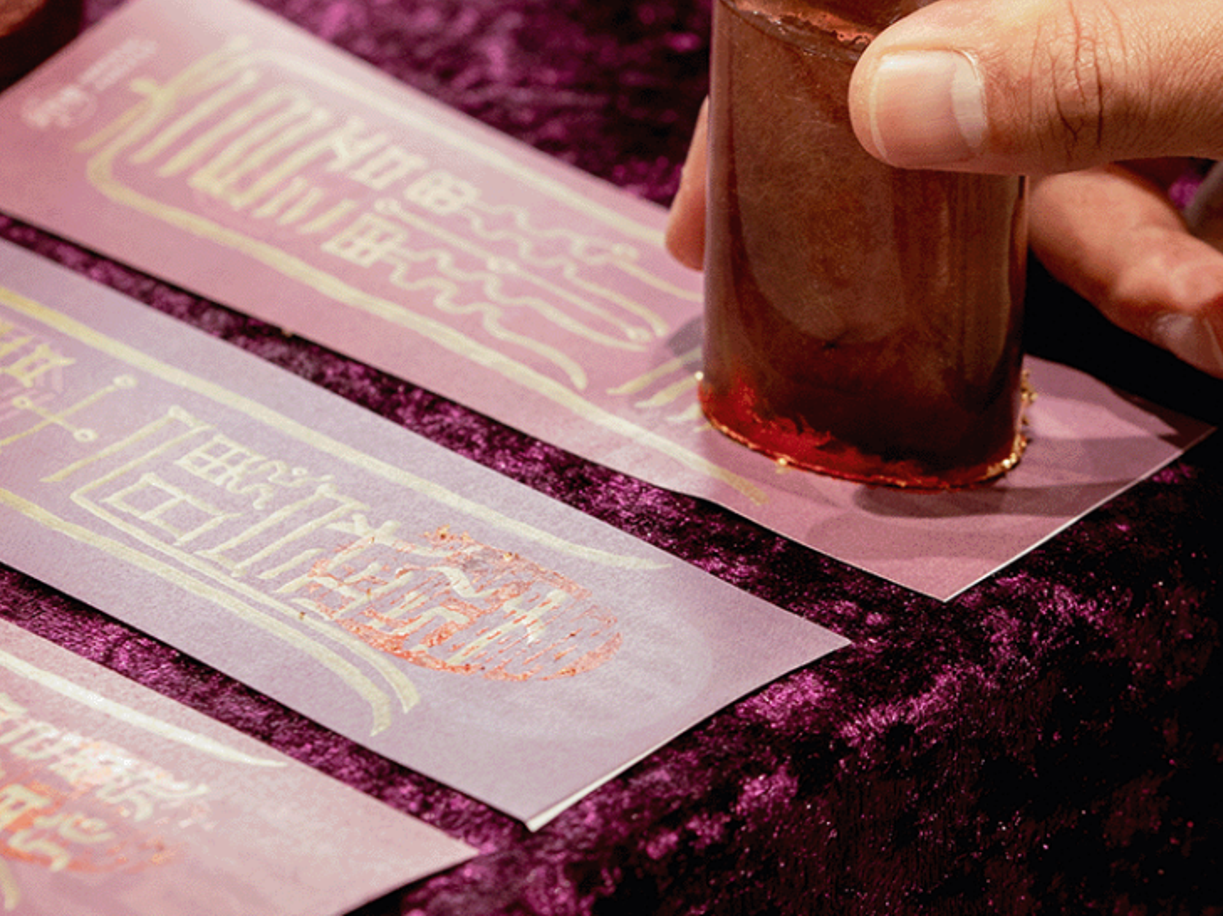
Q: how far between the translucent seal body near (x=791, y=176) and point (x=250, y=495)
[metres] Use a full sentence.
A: The distance of the translucent seal body near (x=791, y=176) from point (x=250, y=495) is about 0.083 metres.
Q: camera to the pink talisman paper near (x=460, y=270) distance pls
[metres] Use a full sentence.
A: The range from the camera to the pink talisman paper near (x=460, y=270) is 0.518 metres.
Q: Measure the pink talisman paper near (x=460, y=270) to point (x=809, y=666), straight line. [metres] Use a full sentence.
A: The vector from the pink talisman paper near (x=460, y=270) to point (x=809, y=666) has a length of 0.096 metres.
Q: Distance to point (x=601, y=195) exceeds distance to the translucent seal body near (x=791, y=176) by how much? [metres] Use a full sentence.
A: The depth gap between the translucent seal body near (x=791, y=176) and the farther point (x=601, y=195) is 0.082 metres.
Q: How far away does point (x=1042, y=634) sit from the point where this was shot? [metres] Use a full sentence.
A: The distance from the camera to point (x=1042, y=634) is 0.459 metres.
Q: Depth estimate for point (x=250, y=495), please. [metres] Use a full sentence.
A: The distance between the lens and point (x=250, y=495) is 0.469 metres.
